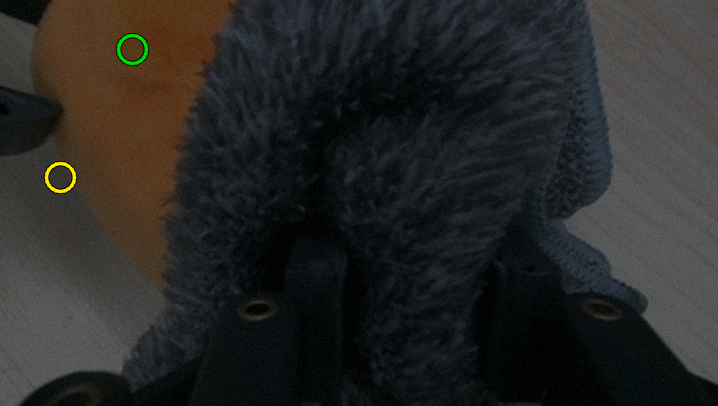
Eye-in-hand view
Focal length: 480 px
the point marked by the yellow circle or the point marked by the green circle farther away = The point marked by the yellow circle.
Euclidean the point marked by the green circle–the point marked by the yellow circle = 11.1cm.
